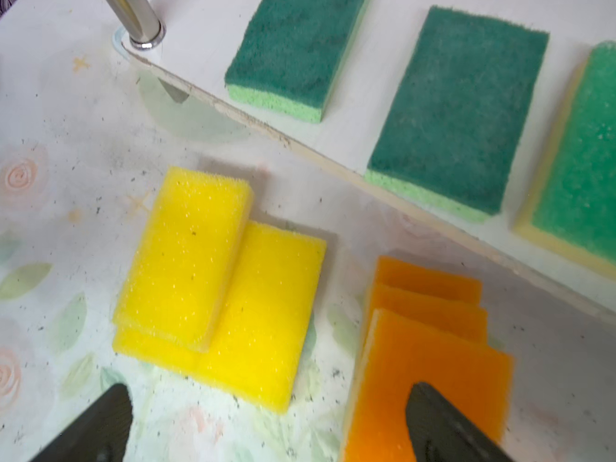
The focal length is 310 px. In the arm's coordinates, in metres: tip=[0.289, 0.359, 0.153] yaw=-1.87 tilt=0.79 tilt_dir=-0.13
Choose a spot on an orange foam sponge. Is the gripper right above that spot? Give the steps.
Orange foam sponge: pixel (402, 275)
Going straight down, the gripper lands at: (295, 360)
Offset right in the image ≈ 0.075 m
Offset up in the image ≈ 0.051 m
Image right, in the arm's axes = (cos(yaw), sin(yaw)) = (cos(-1.87), sin(-1.87)) = (-0.295, -0.956)
Image up, in the arm's axes = (-sin(yaw), cos(yaw)) = (0.956, -0.295)
Move = offset right * image right + offset up * image up = 0.075 * (-0.295, -0.956) + 0.051 * (0.956, -0.295) = (0.027, -0.087) m
New position = tip + move = (0.289, 0.359) + (0.027, -0.087) = (0.316, 0.272) m
Distance to move = sqrt(0.027^2 + (-0.087)^2) = 0.091 m
Lined up (within 0.02 m)? 0.091 >= 0.02, so no
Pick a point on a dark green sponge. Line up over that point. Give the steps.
Dark green sponge: pixel (282, 71)
Going straight down, the gripper lands at: (295, 360)
Offset right in the image ≈ 0.002 m
Offset up in the image ≈ 0.164 m
Image right, in the arm's axes = (cos(yaw), sin(yaw)) = (cos(-1.87), sin(-1.87)) = (-0.295, -0.956)
Image up, in the arm's axes = (-sin(yaw), cos(yaw)) = (0.956, -0.295)
Move = offset right * image right + offset up * image up = 0.002 * (-0.295, -0.956) + 0.164 * (0.956, -0.295) = (0.156, -0.050) m
New position = tip + move = (0.289, 0.359) + (0.156, -0.050) = (0.445, 0.309) m
Distance to move = sqrt(0.156^2 + (-0.050)^2) = 0.164 m
Lined up before the move (within 0.02 m)? 0.164 >= 0.02, so no
